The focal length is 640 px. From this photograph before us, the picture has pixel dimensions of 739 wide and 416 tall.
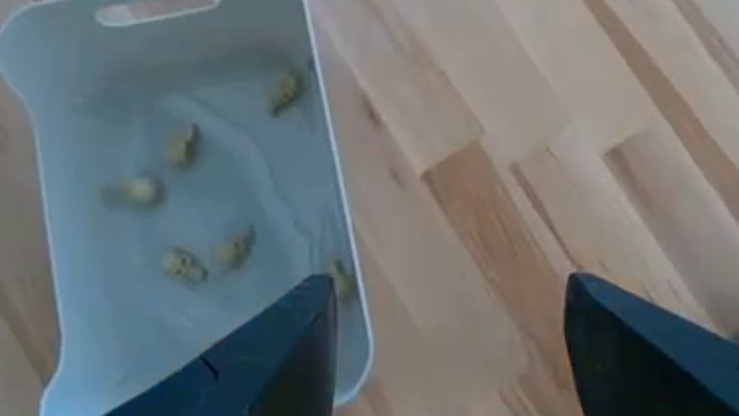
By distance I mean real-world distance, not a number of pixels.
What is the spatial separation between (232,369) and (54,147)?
0.283 m

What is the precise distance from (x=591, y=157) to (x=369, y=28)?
0.470 ft

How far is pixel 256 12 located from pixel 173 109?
0.079 m

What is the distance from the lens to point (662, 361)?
0.073 meters

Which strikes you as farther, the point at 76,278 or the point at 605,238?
the point at 605,238

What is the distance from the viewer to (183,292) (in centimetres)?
34.7

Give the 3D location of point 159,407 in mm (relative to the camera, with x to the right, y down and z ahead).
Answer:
(-20, 19, 63)

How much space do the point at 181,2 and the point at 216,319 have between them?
6.98 inches

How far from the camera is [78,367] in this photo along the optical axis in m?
0.295

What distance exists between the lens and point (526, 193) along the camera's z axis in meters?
0.349

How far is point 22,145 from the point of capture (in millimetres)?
361

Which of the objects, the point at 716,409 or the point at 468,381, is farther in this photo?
the point at 468,381

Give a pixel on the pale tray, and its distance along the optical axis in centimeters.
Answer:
[181,191], 35.3 centimeters

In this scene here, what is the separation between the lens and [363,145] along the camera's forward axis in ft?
1.164

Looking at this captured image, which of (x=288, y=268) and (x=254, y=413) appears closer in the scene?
(x=254, y=413)

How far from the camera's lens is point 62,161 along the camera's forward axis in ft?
1.057

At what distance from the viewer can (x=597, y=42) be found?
356mm

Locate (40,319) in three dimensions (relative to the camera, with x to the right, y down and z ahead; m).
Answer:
(-0.174, 0.059, 0.351)
